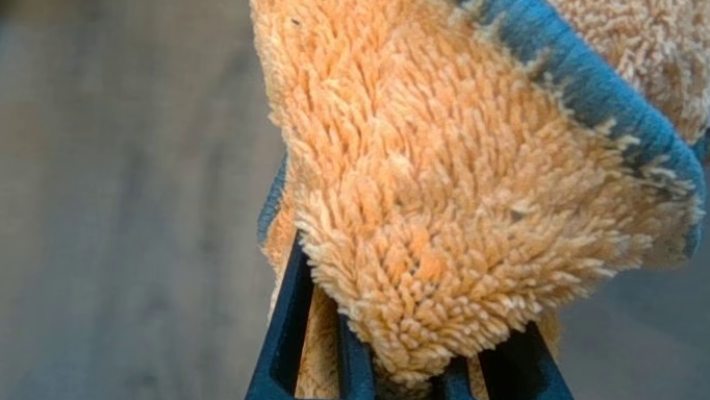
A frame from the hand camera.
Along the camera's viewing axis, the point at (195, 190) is 43.1 cm out.
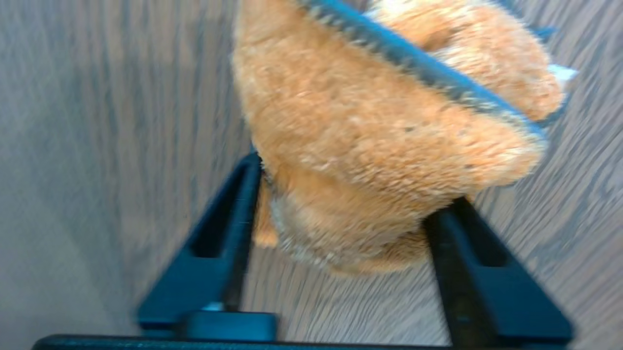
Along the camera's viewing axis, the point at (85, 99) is 11.9 cm out.
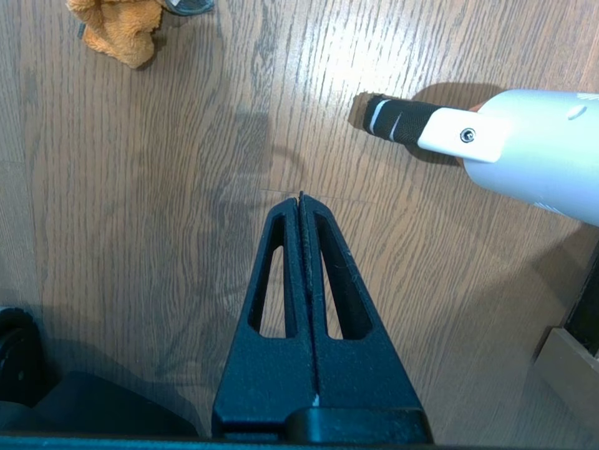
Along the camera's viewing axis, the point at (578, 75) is 38.3 cm out.
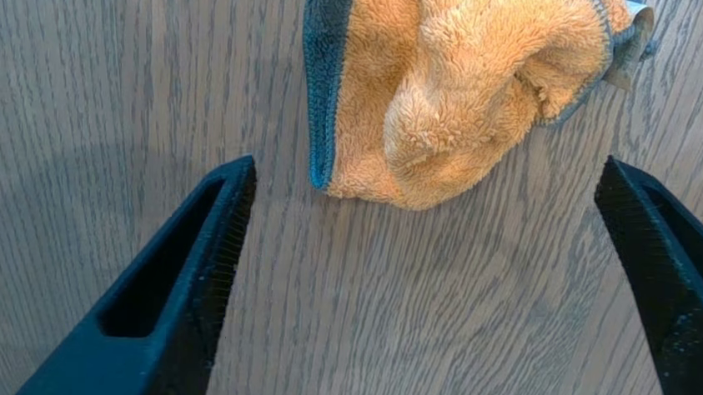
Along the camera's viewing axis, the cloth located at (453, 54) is 16.7 cm out.
